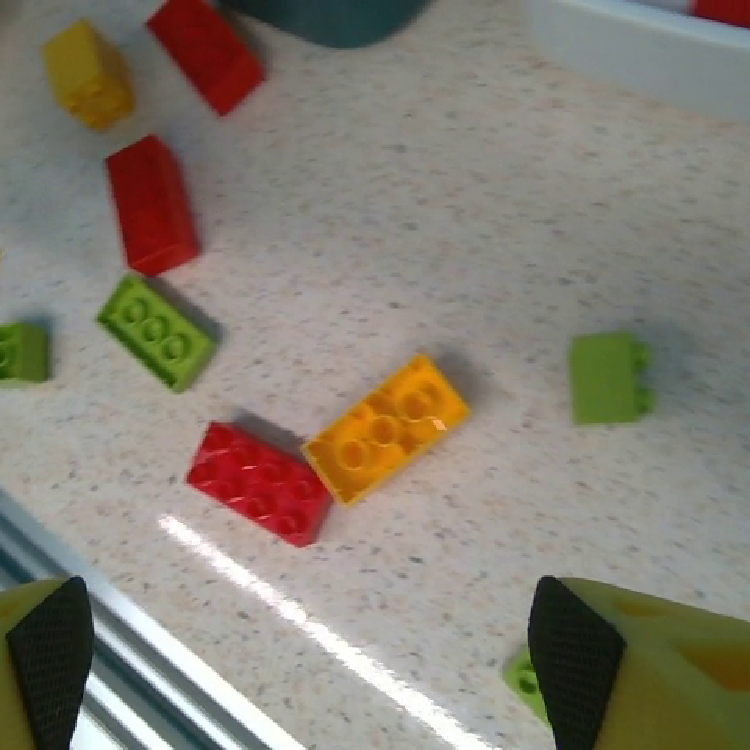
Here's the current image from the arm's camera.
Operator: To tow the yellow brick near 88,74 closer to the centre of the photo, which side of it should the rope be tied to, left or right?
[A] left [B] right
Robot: [B]
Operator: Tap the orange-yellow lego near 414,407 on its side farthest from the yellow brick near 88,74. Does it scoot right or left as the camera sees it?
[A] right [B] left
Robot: [B]
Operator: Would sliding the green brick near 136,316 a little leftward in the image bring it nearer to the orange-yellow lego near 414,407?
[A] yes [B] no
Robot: [B]
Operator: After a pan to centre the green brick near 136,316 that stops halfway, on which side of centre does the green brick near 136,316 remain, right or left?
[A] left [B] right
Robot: [A]
